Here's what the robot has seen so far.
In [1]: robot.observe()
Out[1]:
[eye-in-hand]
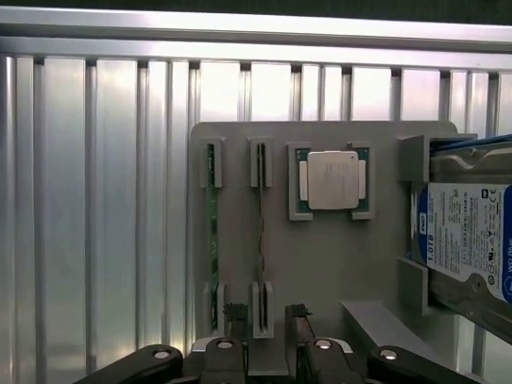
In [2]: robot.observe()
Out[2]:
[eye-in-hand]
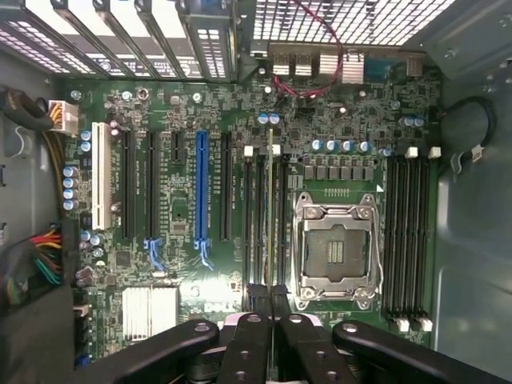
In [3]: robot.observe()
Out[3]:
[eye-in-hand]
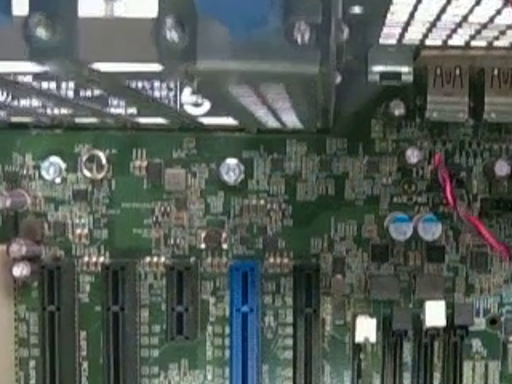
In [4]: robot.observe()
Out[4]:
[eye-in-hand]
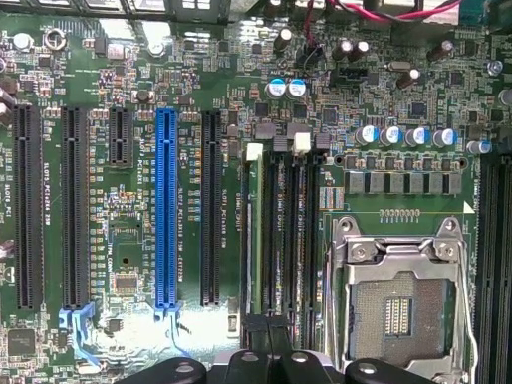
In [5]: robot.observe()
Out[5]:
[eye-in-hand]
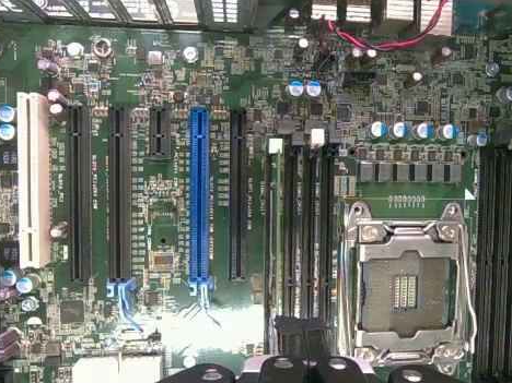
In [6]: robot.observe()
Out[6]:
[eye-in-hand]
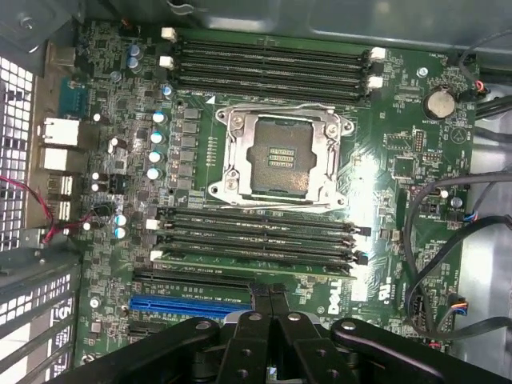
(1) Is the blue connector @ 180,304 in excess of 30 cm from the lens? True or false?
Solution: False.
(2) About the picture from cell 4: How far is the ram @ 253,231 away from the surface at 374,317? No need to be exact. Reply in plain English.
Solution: Estimated: 8 cm.
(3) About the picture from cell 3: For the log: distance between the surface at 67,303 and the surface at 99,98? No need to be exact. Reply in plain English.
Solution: roughly 9 cm
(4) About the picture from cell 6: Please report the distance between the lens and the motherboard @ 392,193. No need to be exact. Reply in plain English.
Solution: 24 cm.
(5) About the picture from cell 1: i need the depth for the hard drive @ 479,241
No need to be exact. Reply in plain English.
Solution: I'd say 21 cm.
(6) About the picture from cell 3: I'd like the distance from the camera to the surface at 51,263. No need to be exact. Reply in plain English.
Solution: Maybe 21 cm.
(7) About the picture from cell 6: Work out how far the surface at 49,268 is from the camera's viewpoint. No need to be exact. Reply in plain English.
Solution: 21 cm, roughly.
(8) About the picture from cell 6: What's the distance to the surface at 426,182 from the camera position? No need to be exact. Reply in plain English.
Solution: 24 cm, roughly.
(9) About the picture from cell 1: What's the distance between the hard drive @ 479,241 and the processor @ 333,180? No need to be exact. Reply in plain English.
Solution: Straight line: 10 cm.
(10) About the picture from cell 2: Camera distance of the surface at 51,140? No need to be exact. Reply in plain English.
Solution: Estimated at 25 cm.
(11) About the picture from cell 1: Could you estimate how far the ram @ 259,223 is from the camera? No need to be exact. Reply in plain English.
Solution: Depth: 28 cm.
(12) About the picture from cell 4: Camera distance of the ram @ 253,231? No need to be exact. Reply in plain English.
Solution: 19 cm, roughly.
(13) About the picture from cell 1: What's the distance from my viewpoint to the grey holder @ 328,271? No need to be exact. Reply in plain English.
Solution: The depth is 29 cm.
